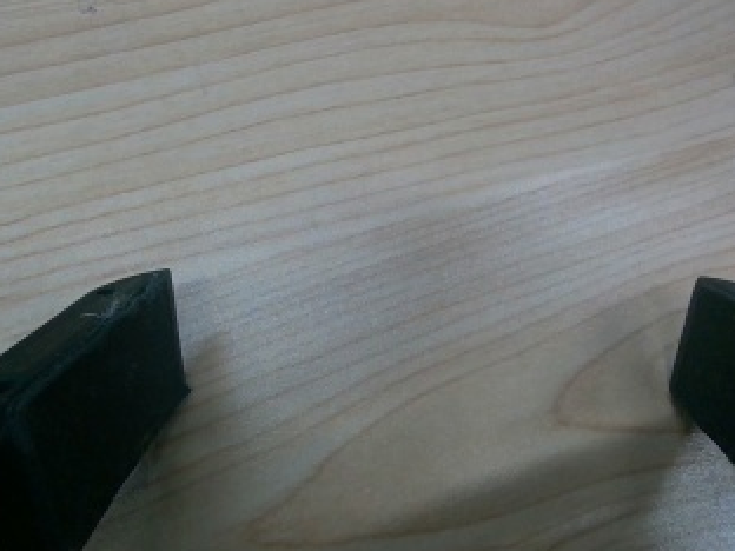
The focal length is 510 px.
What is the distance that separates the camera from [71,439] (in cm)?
6.3

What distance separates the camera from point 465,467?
91 mm

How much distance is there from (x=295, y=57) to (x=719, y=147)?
10.7 cm

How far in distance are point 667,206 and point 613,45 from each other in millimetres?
50

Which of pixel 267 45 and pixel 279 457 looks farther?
pixel 267 45

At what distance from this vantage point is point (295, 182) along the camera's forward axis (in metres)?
0.12

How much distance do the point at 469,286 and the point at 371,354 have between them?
2.5 cm

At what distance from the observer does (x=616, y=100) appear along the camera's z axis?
0.12m

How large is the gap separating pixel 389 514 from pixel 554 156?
86 millimetres

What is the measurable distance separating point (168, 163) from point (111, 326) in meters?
0.06

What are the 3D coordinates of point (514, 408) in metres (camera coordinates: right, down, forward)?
(0.028, 0.025, 0.095)

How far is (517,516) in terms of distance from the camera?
8.8 cm

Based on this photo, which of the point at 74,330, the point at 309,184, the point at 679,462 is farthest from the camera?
the point at 309,184

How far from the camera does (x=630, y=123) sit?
0.402ft

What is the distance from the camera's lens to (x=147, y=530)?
0.291 ft

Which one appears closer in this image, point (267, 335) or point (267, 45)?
point (267, 335)

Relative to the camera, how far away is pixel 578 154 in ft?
0.39

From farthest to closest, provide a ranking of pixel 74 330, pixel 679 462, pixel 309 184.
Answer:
pixel 309 184, pixel 679 462, pixel 74 330

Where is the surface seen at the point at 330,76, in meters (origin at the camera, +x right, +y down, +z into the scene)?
(-0.009, -0.051, 0.131)

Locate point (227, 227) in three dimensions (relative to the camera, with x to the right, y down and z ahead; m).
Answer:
(-0.031, -0.011, 0.113)

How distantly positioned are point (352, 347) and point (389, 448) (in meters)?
0.02

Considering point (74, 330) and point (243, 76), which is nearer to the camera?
point (74, 330)

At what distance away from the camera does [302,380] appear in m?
0.10
